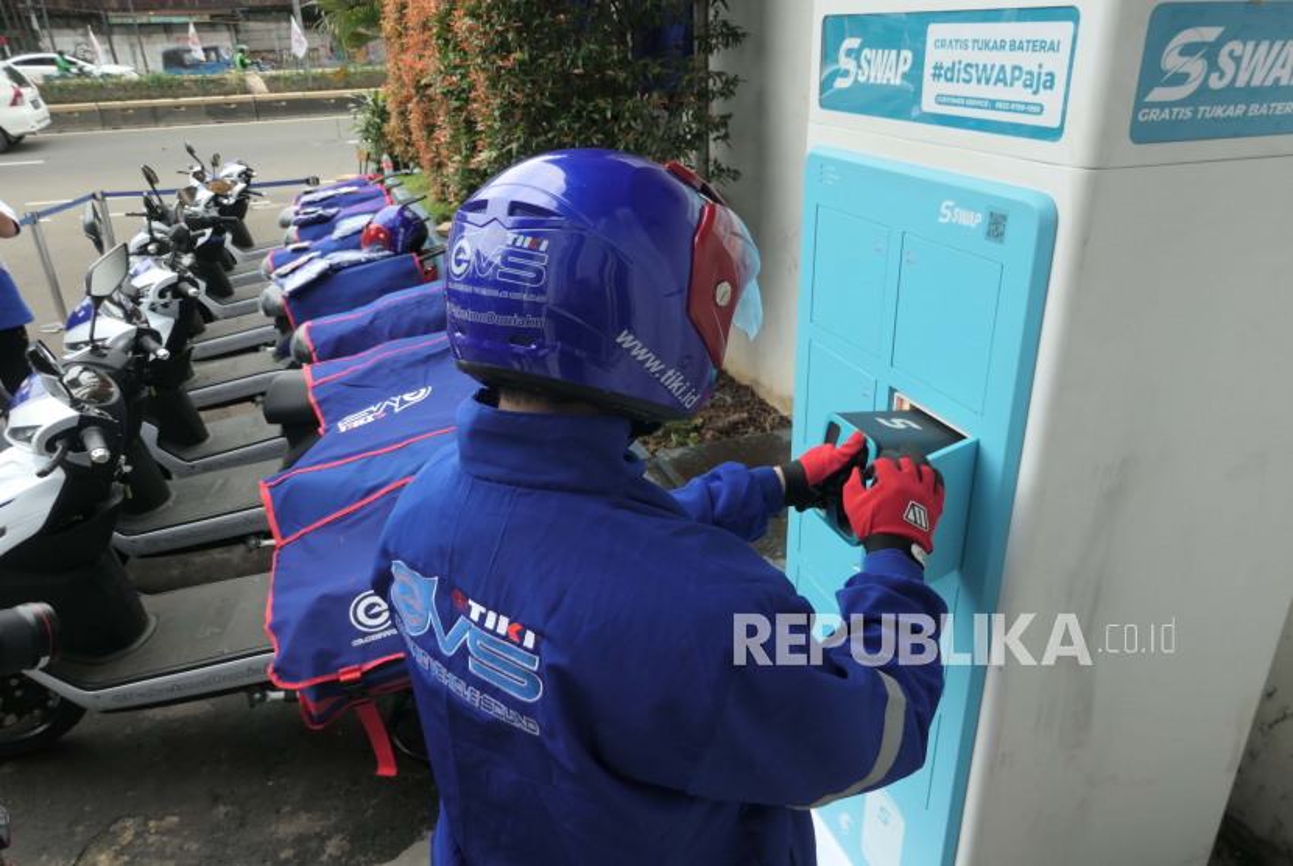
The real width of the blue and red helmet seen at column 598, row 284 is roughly 1 foot.
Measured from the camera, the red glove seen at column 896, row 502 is 5 feet away.
